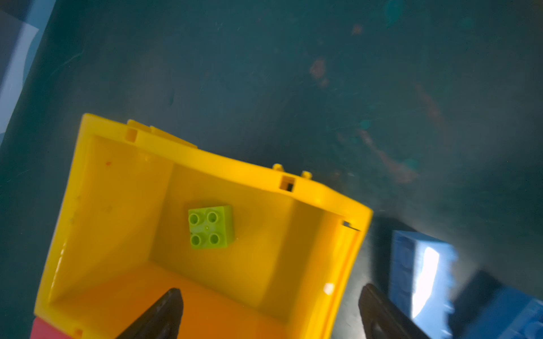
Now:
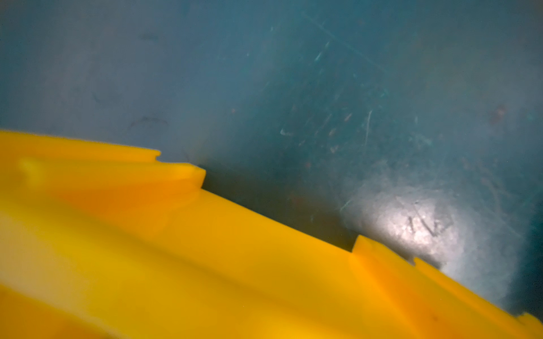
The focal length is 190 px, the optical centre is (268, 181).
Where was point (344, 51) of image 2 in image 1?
[252, 148]
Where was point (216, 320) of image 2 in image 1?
moved
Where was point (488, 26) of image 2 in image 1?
[313, 132]
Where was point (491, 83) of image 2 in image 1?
[320, 156]
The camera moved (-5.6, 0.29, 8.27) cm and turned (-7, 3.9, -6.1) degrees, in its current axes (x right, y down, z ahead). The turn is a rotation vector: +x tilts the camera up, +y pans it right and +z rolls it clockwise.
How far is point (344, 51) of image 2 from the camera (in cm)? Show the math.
Same point in image 1: (252, 148)
Lens distortion: small, but non-square pixels can throw off triangulation
Depth by eye ≈ 8.4 cm
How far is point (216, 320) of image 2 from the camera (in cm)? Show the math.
Same point in image 1: it moved, so can't triangulate
Depth by eye ≈ 2.8 cm
